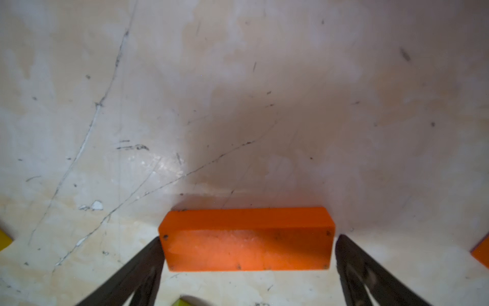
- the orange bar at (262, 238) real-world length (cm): 8.9
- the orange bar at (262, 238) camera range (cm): 8.8
